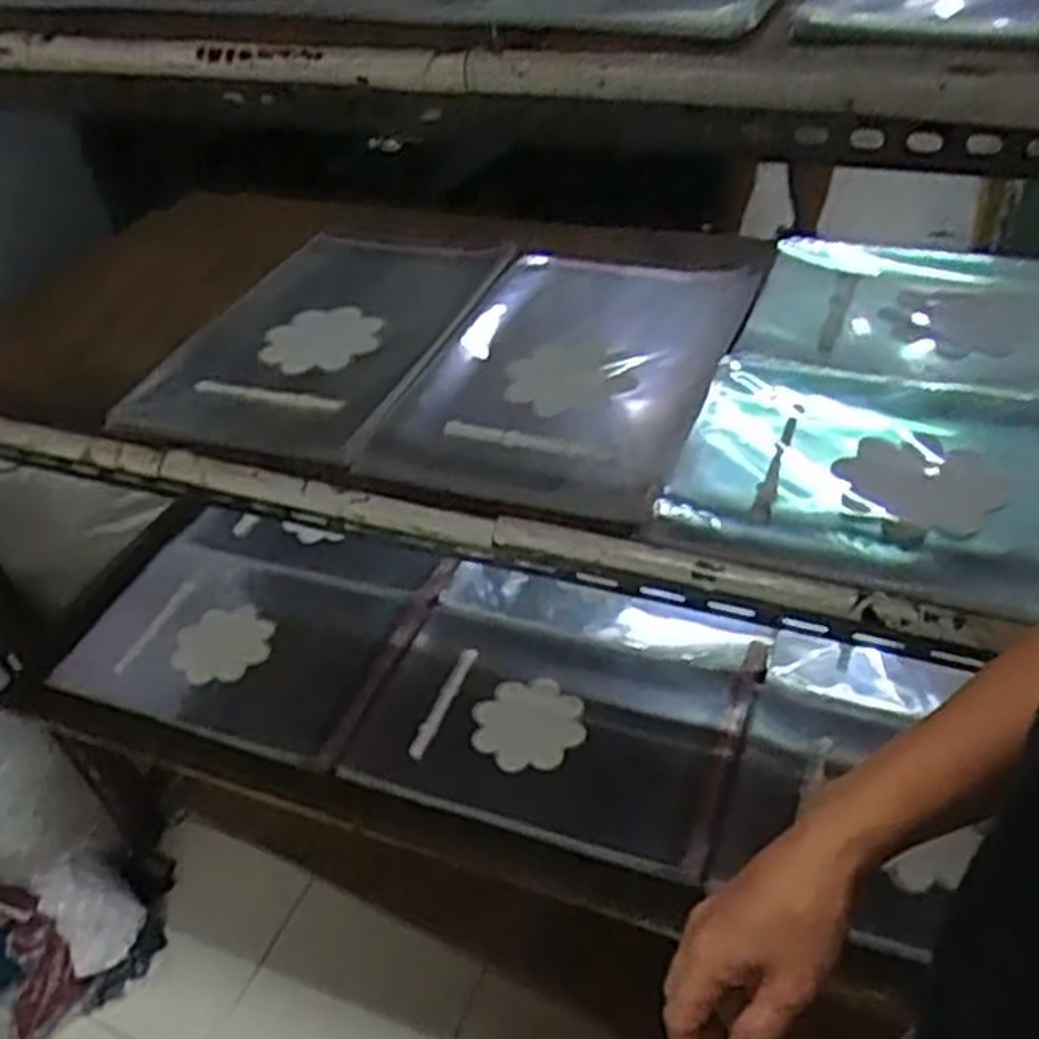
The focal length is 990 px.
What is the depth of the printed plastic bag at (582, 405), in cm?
90.0
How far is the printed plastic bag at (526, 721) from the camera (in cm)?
107.5
